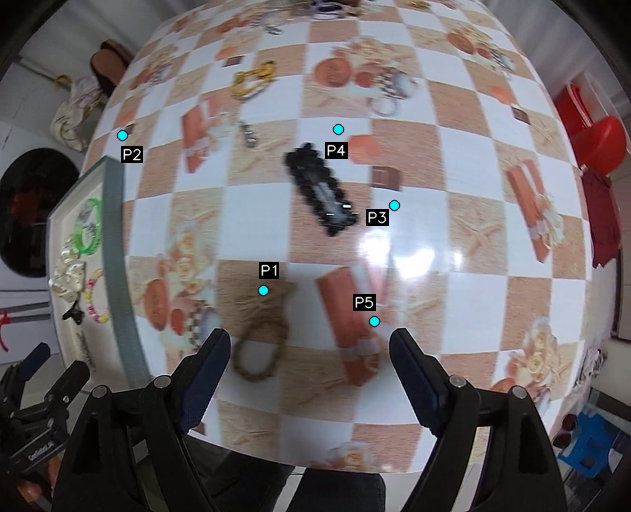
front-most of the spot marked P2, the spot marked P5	The spot marked P5
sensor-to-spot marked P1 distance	19 cm
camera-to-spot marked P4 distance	19 cm
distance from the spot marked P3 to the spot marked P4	8 cm
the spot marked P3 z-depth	18 cm
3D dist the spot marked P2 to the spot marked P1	32 cm
